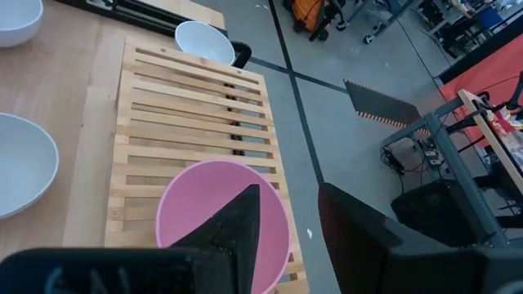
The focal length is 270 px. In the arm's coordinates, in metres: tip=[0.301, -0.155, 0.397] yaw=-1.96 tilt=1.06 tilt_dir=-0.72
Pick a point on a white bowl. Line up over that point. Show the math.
White bowl: pixel (28, 145)
Where the gripper would land: (135, 293)
Offset right in the picture ≈ -0.201 m
Offset up in the picture ≈ 0.174 m
Picture right, in the arm's axes = (cos(yaw), sin(yaw)) = (cos(-1.96), sin(-1.96)) = (-0.379, -0.925)
Picture up, in the arm's axes = (-sin(yaw), cos(yaw)) = (0.925, -0.379)
Move = offset right * picture right + offset up * picture up = -0.201 * (-0.379, -0.925) + 0.174 * (0.925, -0.379) = (0.237, 0.120) m
Goal = tip + move = (0.301, -0.155) + (0.237, 0.120) = (0.538, -0.035) m
Length of the move = sqrt(0.237^2 + 0.120^2) = 0.266 m
Lined up before moving (within 0.02 m)? 0.266 >= 0.02, so no
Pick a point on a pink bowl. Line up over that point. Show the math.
Pink bowl: pixel (202, 189)
Where the gripper would land: (135, 293)
Offset right in the picture ≈ 0.019 m
Offset up in the picture ≈ 0.089 m
Picture right, in the arm's axes = (cos(yaw), sin(yaw)) = (cos(-1.96), sin(-1.96)) = (-0.379, -0.925)
Picture up, in the arm's axes = (-sin(yaw), cos(yaw)) = (0.925, -0.379)
Move = offset right * picture right + offset up * picture up = 0.019 * (-0.379, -0.925) + 0.089 * (0.925, -0.379) = (0.075, -0.051) m
Goal = tip + move = (0.301, -0.155) + (0.075, -0.051) = (0.376, -0.206) m
Length of the move = sqrt(0.075^2 + (-0.051)^2) = 0.091 m
Lined up before moving (within 0.02 m)? 0.091 >= 0.02, so no
